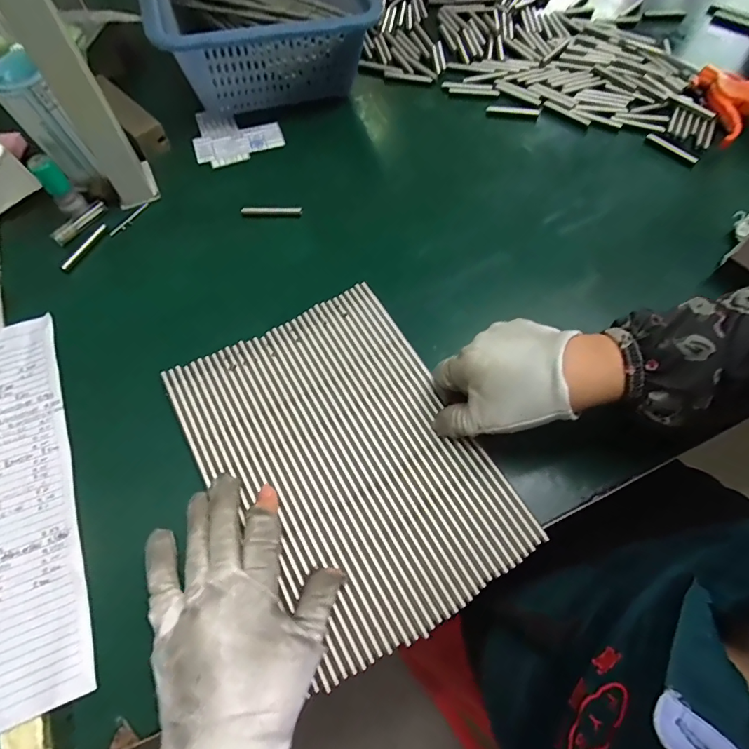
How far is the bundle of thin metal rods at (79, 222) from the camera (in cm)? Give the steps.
Edges: (55, 241), (105, 204)
True size ≈ 6.0 cm
Size in pixels = √((105 - 55)² + (241 - 204)²) = 62 px
Focal length ≈ 450 px
Depth = focal length × true size / size in pixels = 450 × 6.0 / 62 = 43.5 cm
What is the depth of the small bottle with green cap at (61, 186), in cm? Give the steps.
Edges: (34, 155), (81, 215)
True size ≈ 7.0 cm
Size in pixels = √((81 - 34)² + (215 - 155)²) = 76 px
Depth = focal length × true size / size in pixels = 450 × 7.0 / 76 = 41.4 cm
